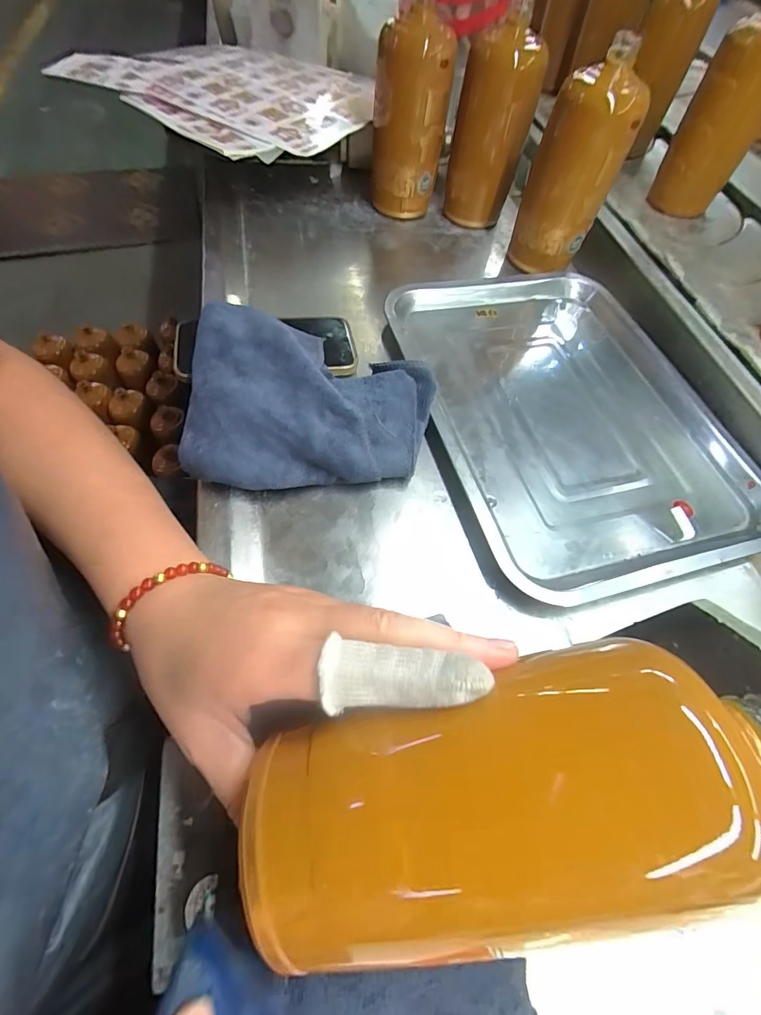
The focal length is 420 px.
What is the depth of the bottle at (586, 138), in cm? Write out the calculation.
Endpoints: (632, 31), (524, 273)
Real size ~ 28.0 cm
Apparent size = sqrt((632 - 524)**2 + (273 - 31)**2) = 265 px
Depth = focal length * real size / apparent size = 420 * 28.0 / 265 = 44.4 cm
